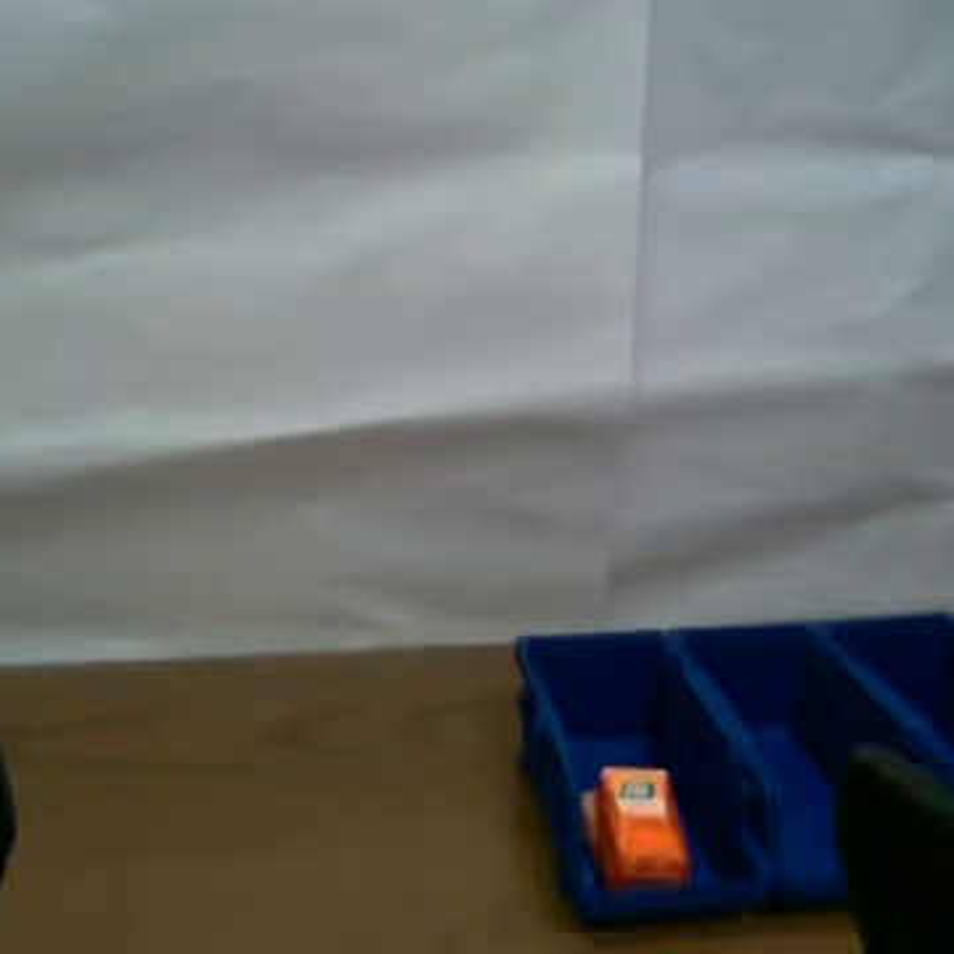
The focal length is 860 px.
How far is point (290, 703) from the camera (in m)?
0.621
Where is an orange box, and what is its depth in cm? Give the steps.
Location: (639, 844)
Opposite edges: (634, 771), (640, 884)
Size in the image = √((640 - 634)² + (884 - 771)²) = 113 px
Actual size ≈ 5.7 cm
Depth = focal length · actual size / size in the image = 860 · 5.7 / 113 = 43.4 cm
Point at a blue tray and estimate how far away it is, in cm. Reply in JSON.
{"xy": [645, 714], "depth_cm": 54.7}
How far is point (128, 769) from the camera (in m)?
0.554
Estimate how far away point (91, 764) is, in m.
0.560
